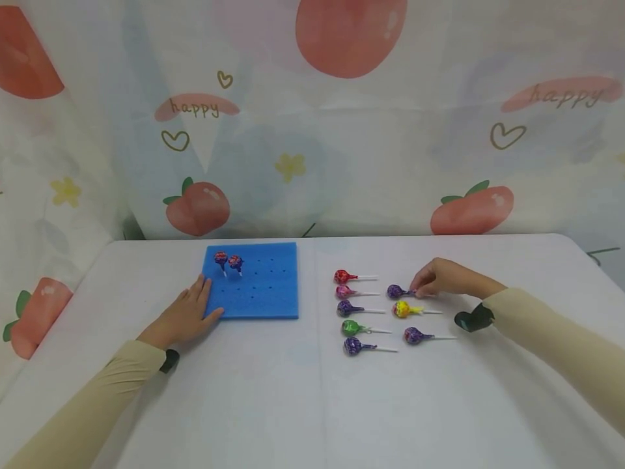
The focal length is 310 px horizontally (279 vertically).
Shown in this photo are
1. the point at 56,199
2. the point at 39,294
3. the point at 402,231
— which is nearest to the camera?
the point at 39,294

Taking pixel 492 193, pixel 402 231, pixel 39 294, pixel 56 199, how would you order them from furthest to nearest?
pixel 402 231 → pixel 492 193 → pixel 56 199 → pixel 39 294

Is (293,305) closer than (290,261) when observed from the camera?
Yes

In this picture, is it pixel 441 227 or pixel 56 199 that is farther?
pixel 441 227

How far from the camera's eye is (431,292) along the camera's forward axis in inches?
22.33

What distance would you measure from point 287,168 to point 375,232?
271 millimetres

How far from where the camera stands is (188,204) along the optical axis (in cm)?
69.9

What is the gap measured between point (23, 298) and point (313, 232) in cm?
57.5

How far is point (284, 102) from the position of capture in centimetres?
53.9

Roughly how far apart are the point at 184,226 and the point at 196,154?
0.658ft

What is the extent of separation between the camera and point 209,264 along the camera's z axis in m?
0.611

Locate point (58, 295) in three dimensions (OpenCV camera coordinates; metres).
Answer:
(-0.478, 0.128, 0.534)

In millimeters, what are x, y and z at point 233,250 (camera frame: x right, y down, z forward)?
(-167, 38, 652)

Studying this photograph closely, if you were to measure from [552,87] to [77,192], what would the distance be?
863 millimetres

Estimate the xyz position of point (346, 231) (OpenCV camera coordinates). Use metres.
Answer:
(0.077, -0.007, 0.764)

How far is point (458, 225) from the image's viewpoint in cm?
71.9

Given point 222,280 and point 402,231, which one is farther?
point 402,231

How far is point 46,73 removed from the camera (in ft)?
1.688

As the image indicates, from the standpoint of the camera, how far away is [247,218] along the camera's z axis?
76.0 centimetres

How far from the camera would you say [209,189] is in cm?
70.0

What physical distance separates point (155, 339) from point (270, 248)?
30.6 centimetres

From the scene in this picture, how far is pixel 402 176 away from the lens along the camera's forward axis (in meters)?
0.634

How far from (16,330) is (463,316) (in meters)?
0.696
